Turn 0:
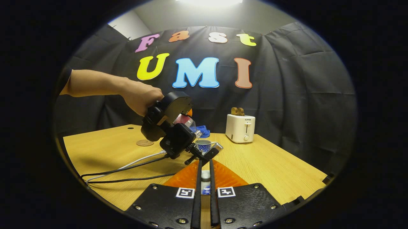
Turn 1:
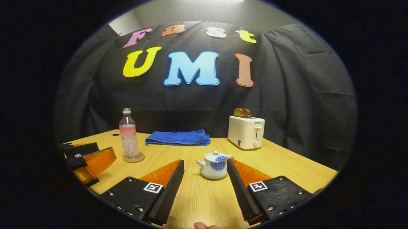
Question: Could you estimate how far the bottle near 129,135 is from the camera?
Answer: 26.1 cm.

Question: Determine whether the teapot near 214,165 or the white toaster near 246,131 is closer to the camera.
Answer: It looks like the teapot is nearer.

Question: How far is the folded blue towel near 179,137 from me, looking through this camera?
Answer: Looks like 52.2 cm.

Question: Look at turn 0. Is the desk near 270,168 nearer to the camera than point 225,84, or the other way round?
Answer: The desk near 270,168, it seems.

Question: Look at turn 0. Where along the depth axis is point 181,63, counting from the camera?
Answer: Close to 69.9 cm.

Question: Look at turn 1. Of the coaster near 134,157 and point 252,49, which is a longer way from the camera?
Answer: It would be point 252,49.

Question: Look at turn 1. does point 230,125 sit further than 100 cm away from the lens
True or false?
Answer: False.

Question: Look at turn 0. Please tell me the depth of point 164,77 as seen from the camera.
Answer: I'd estimate 70.1 cm.

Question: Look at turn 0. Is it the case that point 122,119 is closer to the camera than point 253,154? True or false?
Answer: False.

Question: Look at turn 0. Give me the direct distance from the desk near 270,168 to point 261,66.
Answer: 88.3 cm or so.

